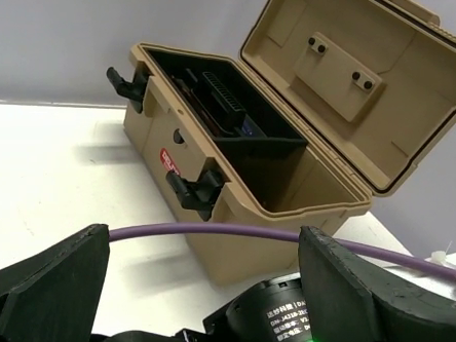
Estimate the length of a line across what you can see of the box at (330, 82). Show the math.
True size ≈ 49.2 cm
Edge pixels: (157, 184), (438, 19)
Apparent size = √((438 − 157)² + (184 − 19)²) = 326 px
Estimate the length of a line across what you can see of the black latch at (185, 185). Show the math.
True size ≈ 7.0 cm
Edge pixels: (166, 178), (217, 198)
Apparent size = √((217 − 166)² + (198 − 178)²) = 55 px
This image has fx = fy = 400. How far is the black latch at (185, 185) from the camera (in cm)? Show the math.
Depth = focal length × true size / apparent size = 400 × 7.0 / 55 = 50.9 cm
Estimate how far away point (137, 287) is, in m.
0.543
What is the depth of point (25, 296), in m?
0.086
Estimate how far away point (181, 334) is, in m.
0.211
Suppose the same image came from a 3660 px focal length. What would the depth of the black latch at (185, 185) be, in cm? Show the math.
Depth = focal length × true size / apparent size = 3660 × 7.0 / 55 = 465.8 cm
